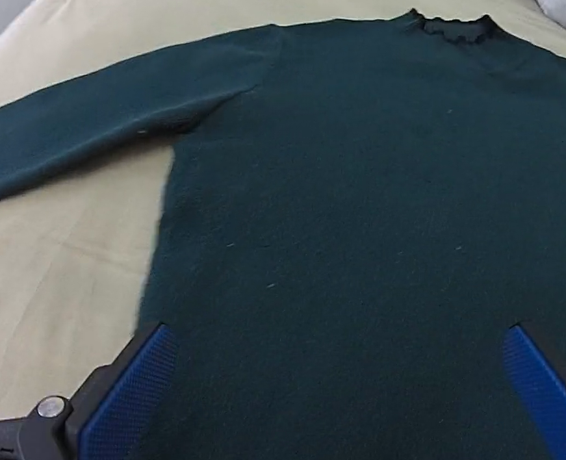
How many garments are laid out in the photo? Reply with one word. One
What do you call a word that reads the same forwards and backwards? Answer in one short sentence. It is called a palindrome.
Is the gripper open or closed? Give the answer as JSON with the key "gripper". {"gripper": "open"}
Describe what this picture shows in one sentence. A dark teal long-sleeved top with a wavy-edged collar lies spread on a beige sheet, with a gripper's blue-padded fingers at the bottom corners.
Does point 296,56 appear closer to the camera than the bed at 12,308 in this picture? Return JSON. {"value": false}
